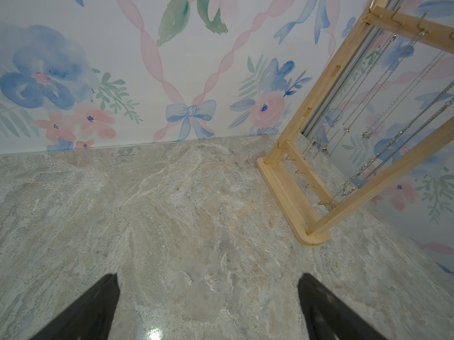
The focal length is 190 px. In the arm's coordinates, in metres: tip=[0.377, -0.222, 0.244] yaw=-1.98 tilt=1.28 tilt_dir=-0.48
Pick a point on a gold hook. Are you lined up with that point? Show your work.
Gold hook: pixel (421, 29)
Where the gripper would land if it went straight down: below the picture
Gap right in the picture ≈ 0.261 m
Gap up in the picture ≈ 0.268 m
Picture right, in the arm's axes = (cos(yaw), sin(yaw)) = (cos(-1.98), sin(-1.98)) = (-0.398, -0.917)
Picture up, in the arm's axes = (-sin(yaw), cos(yaw)) = (0.917, -0.398)
Move = gap right · picture right + gap up · picture up = 0.261 · (-0.398, -0.917) + 0.268 · (0.917, -0.398) = (0.142, -0.346) m
Target = tip + move = (0.377, -0.222) + (0.142, -0.346) = (0.519, -0.568) m
Length of the move = √(0.142² + (-0.346)²) = 0.374 m
Lined up (within 0.02 m)? 0.374 ≥ 0.02, so no
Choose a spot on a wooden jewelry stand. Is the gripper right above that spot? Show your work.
Wooden jewelry stand: pixel (310, 225)
Where the gripper would land if it went straight down: below the picture
Gap right in the picture ≈ 0.287 m
Gap up in the picture ≈ 0.198 m
Picture right, in the arm's axes = (cos(yaw), sin(yaw)) = (cos(-1.98), sin(-1.98)) = (-0.398, -0.917)
Picture up, in the arm's axes = (-sin(yaw), cos(yaw)) = (0.917, -0.398)
Move = gap right · picture right + gap up · picture up = 0.287 · (-0.398, -0.917) + 0.198 · (0.917, -0.398) = (0.067, -0.342) m
Target = tip + move = (0.377, -0.222) + (0.067, -0.342) = (0.444, -0.564) m
Length of the move = √(0.067² + (-0.342)²) = 0.349 m
Lined up (within 0.02 m)? 0.349 ≥ 0.02, so no
